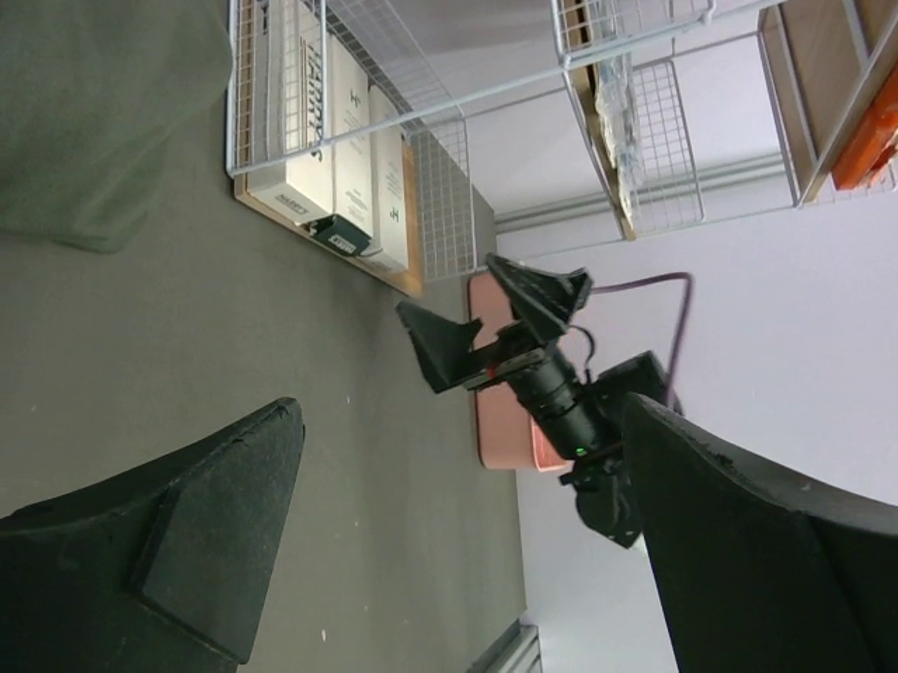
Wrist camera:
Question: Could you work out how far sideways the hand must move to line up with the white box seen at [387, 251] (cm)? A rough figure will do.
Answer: left 6

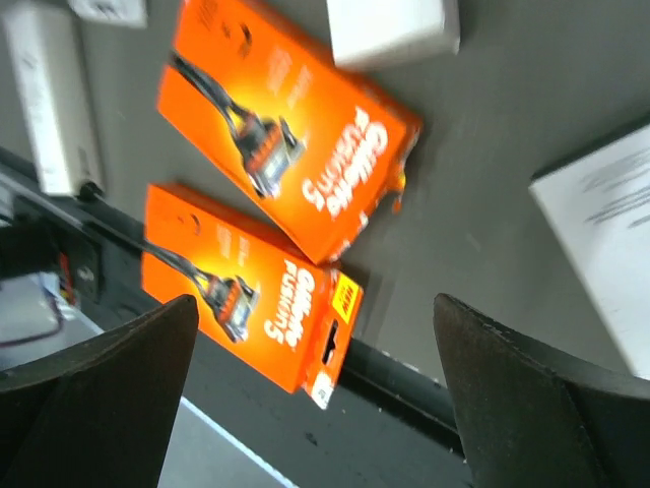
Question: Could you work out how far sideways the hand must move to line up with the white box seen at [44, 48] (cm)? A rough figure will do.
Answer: left 24

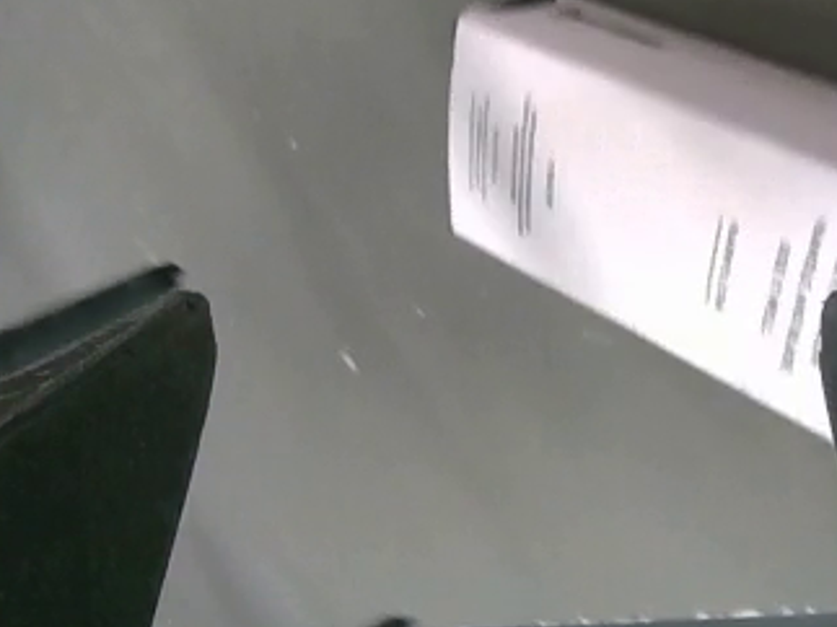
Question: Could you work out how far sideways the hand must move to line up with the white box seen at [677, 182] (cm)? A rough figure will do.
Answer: right 3

